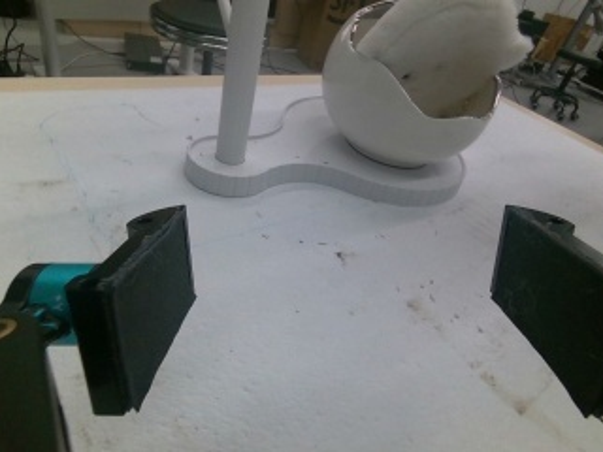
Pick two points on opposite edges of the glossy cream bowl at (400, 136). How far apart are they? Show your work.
True size ≈ 12.3 cm
Edges: (332, 45), (467, 143)
Size in the image = √((467 − 332)² + (143 − 45)²) = 167 px
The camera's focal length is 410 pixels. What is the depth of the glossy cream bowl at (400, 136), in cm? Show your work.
Distance from the camera = focal length × true size ÷ size in the image = 410 × 12.3 ÷ 167 = 30.2 cm
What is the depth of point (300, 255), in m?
0.24
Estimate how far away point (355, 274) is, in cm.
24.0
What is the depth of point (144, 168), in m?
0.27
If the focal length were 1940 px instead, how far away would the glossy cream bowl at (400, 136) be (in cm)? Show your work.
Distance from the camera = focal length × true size ÷ size in the image = 1940 × 12.3 ÷ 167 = 142.9 cm
